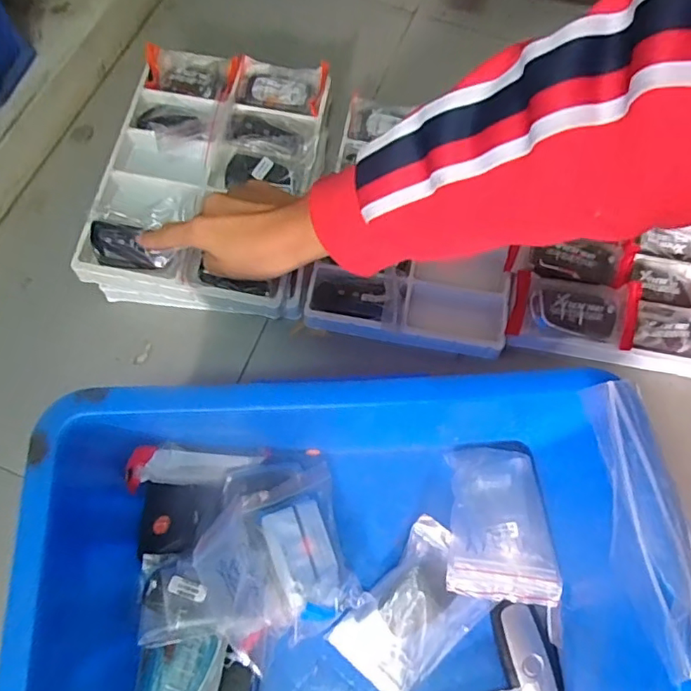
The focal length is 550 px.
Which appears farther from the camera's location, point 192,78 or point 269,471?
point 192,78

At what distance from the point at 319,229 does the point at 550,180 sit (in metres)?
0.140

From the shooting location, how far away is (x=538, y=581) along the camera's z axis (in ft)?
1.215

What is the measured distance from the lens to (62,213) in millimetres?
543

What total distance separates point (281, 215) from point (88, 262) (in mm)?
190

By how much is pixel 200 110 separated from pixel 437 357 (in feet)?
1.024

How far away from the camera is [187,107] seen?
1.646 feet

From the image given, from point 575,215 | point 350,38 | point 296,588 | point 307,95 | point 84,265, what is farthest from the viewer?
point 350,38

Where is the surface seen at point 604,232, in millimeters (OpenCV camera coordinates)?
(120, -53, 254)

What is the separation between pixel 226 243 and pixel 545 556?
310 mm

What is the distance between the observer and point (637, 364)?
46.9 centimetres

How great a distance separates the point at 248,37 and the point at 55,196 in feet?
0.849

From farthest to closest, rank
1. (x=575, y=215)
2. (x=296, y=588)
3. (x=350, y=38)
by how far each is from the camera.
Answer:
(x=350, y=38) > (x=296, y=588) > (x=575, y=215)

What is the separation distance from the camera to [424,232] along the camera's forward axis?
0.981ft

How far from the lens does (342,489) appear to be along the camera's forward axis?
0.428 m

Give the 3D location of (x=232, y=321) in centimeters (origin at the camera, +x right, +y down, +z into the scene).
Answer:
(-10.0, -2.1, 48.4)

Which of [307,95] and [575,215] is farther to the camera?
[307,95]

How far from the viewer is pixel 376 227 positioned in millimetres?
307

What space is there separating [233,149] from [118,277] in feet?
0.492

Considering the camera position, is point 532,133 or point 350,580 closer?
point 532,133

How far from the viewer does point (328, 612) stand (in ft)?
1.248

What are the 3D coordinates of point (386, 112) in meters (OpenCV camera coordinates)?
(0.039, -0.224, 0.526)

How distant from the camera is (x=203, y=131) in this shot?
482 millimetres
